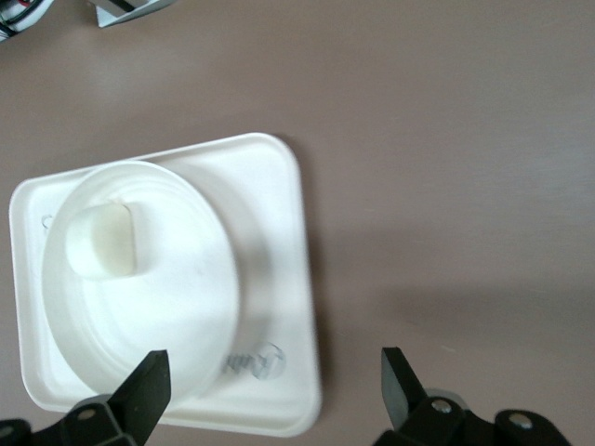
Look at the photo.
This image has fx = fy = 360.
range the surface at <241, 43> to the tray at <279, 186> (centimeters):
11.6
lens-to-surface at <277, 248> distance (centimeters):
25.5
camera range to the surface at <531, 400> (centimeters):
21.3
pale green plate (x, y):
Pale green plate not found.
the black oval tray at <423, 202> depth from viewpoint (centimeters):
Black oval tray not found.
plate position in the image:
<186, 307>
